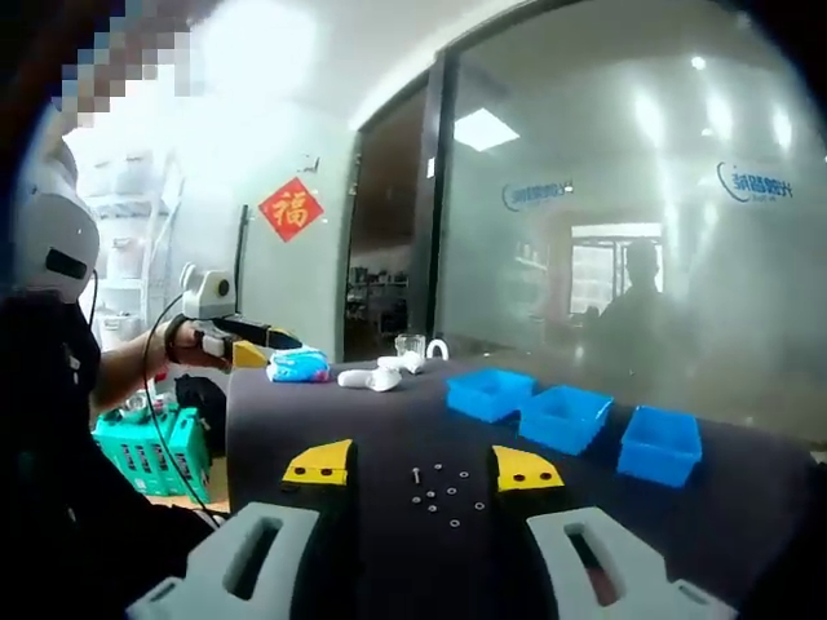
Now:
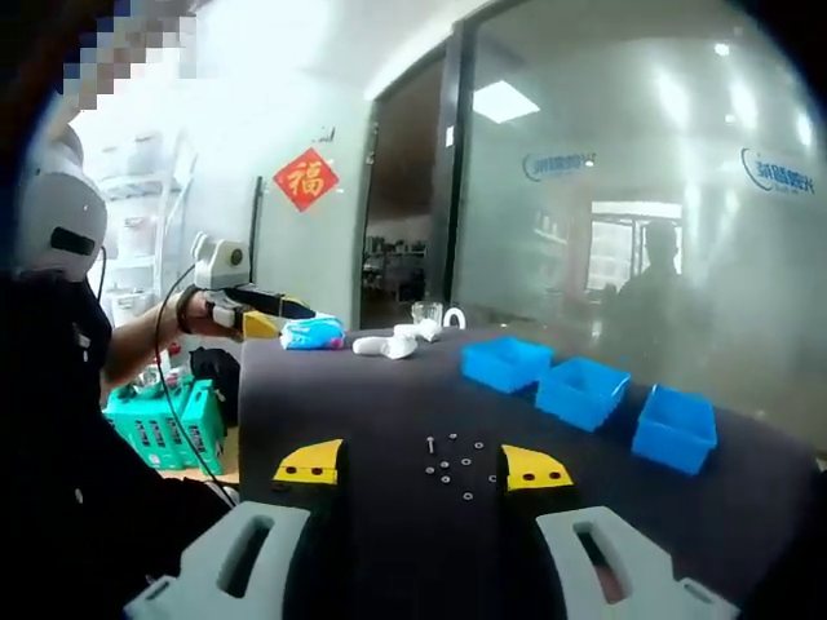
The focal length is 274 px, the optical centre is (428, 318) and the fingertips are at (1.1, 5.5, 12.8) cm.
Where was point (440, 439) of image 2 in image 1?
[426, 470]
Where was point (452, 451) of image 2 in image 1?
[438, 481]
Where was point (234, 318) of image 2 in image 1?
[223, 347]
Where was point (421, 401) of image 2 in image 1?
[406, 432]
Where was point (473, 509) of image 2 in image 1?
[462, 531]
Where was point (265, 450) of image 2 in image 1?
[253, 480]
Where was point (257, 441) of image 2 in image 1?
[245, 471]
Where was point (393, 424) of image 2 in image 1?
[379, 455]
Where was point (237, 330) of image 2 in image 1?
[226, 359]
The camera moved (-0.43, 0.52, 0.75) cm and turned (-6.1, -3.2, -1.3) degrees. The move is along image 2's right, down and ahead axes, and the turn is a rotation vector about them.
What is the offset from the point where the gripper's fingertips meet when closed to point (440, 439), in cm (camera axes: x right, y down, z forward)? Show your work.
In image 1: (426, 470)
Lens distortion: too large to triangulate
Depth by eye ≈ 29.4 cm
Right of the camera ≈ 1.4 cm
Down from the camera ≈ 14.0 cm
Offset = (right, down, depth) − fingertips = (1.4, 14.0, 29.4) − (1.1, 5.5, 12.8) = (0.3, 8.5, 16.6) cm
Would the fingertips close on that exact spot? no
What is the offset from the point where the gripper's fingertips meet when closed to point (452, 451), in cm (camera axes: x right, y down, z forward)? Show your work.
In image 1: (438, 481)
Lens distortion: too large to triangulate
Depth by eye ≈ 27.5 cm
Right of the camera ≈ 2.6 cm
Down from the camera ≈ 14.6 cm
Offset = (right, down, depth) − fingertips = (2.6, 14.6, 27.5) − (1.1, 5.5, 12.8) = (1.5, 9.1, 14.7) cm
Would the fingertips close on that exact spot? no
